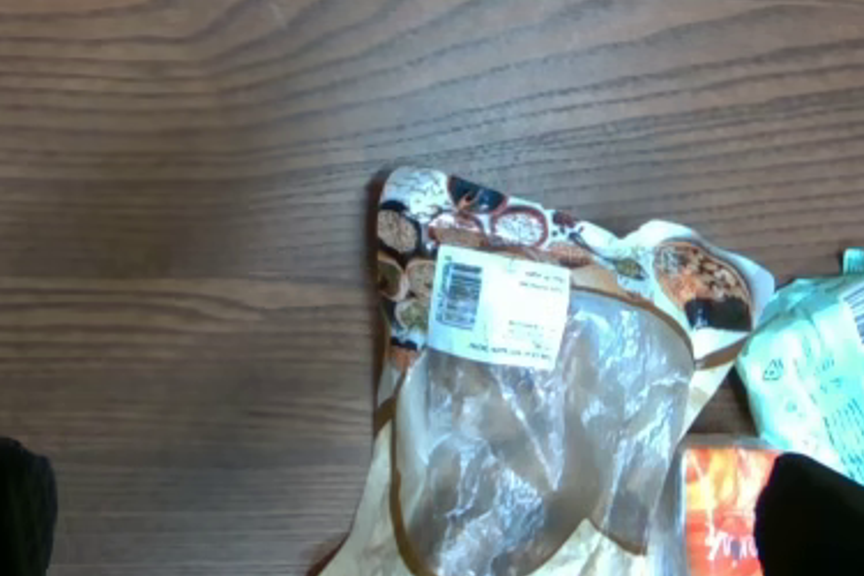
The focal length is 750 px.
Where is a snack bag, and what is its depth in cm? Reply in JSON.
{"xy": [849, 399], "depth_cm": 31.2}
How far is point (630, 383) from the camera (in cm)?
27.2
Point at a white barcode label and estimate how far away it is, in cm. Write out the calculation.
Pixel: (501, 296)
Endpoints: (434, 297), (565, 322)
Size in pixels = √((565 − 434)² + (322 − 297)²) = 133 px
True size ≈ 4.8 cm
Depth = focal length × true size ÷ size in pixels = 750 × 4.8 ÷ 133 = 27.1 cm
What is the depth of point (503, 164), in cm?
31.6
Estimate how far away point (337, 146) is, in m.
0.31
